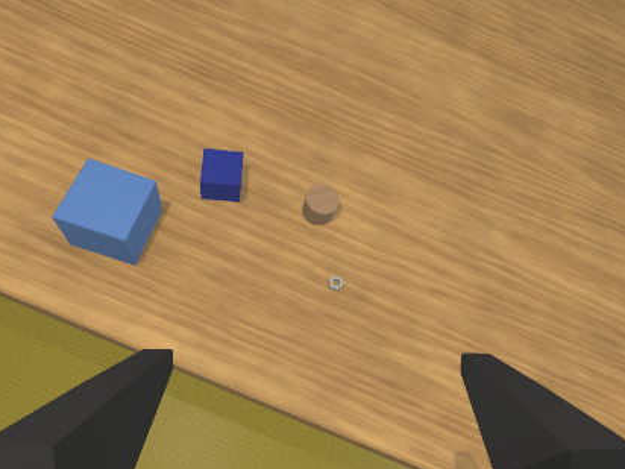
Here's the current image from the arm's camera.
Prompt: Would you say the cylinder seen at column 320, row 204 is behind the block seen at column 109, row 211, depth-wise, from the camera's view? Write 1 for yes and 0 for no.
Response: 1

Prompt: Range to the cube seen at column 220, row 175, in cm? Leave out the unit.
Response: 37.8

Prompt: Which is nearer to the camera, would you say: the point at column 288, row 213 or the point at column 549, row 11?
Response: point at column 288, row 213

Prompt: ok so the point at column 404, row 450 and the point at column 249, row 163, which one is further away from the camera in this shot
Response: point at column 249, row 163

